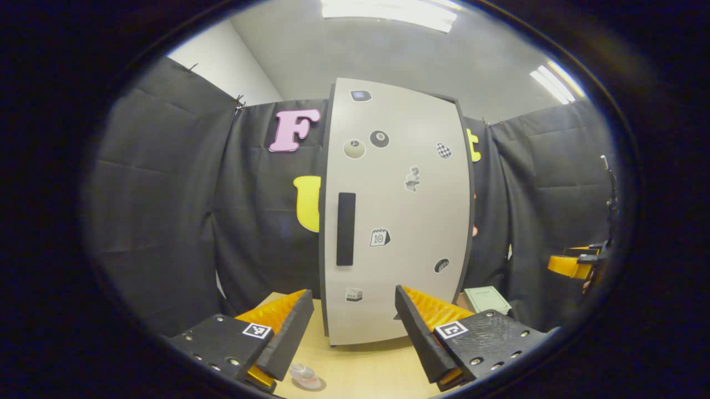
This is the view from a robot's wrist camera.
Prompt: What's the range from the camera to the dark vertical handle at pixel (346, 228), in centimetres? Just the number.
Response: 36.1

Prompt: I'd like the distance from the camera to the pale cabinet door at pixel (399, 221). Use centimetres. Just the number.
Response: 37.7

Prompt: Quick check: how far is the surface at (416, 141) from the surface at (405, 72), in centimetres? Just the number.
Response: 218.9

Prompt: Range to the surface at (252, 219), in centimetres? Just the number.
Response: 84.6

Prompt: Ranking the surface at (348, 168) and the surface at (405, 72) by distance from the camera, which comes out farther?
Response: surface at (405, 72)

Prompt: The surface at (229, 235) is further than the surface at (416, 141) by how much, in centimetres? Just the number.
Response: 42.0

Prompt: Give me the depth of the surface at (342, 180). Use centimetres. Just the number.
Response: 38.2

